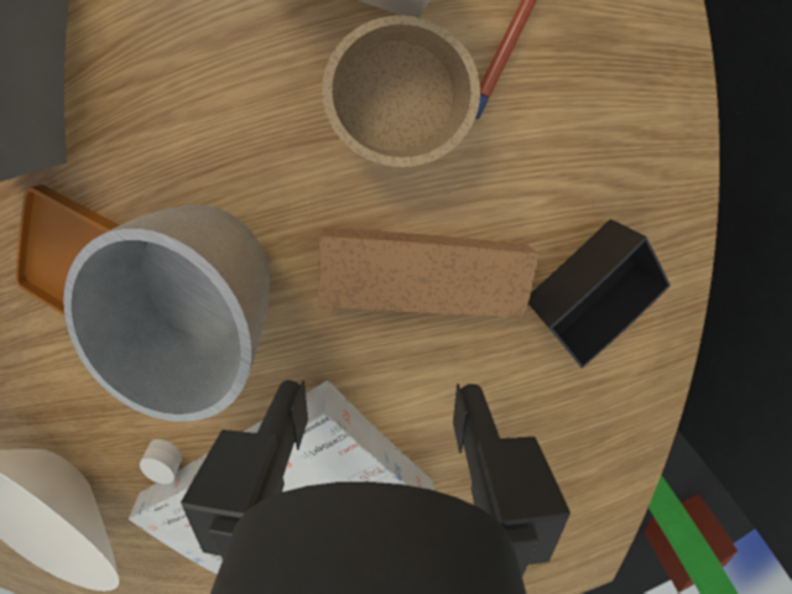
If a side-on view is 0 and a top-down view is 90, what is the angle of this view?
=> about 65°
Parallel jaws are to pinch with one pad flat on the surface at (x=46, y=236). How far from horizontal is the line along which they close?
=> about 90°
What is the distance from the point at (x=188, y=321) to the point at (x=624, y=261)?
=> about 26.6 cm
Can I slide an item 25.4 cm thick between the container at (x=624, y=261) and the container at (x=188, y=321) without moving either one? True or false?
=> false
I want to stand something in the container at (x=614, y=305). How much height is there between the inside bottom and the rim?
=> about 3.5 cm
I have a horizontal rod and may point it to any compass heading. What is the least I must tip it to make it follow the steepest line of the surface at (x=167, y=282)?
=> about 0°
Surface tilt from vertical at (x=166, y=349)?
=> about 6°
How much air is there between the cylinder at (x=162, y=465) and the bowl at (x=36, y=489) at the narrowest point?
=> about 7.2 cm
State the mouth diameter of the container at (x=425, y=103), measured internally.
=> about 5.7 cm
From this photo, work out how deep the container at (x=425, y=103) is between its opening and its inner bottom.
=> about 3.0 cm
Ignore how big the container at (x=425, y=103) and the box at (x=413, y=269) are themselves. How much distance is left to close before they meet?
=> about 3.7 cm
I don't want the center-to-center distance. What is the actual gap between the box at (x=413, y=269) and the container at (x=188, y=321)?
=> about 2.5 cm
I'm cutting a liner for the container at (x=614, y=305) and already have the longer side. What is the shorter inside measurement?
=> about 3.7 cm
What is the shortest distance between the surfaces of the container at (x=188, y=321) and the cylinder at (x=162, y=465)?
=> about 10.0 cm
